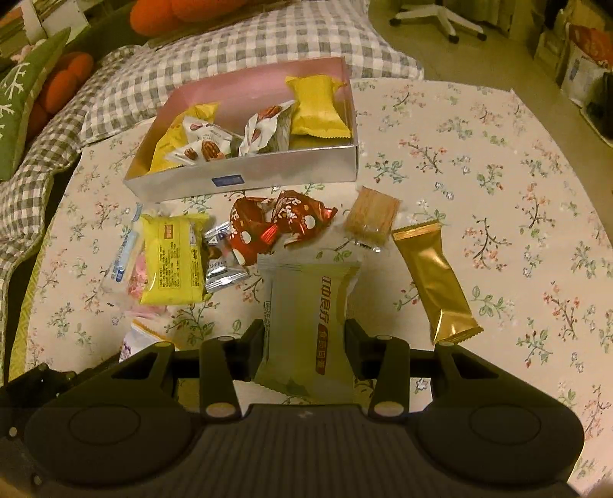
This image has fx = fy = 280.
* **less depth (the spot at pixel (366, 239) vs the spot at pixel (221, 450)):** the spot at pixel (221, 450)
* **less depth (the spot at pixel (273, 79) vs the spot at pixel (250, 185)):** the spot at pixel (250, 185)
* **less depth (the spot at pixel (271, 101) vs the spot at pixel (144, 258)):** the spot at pixel (144, 258)
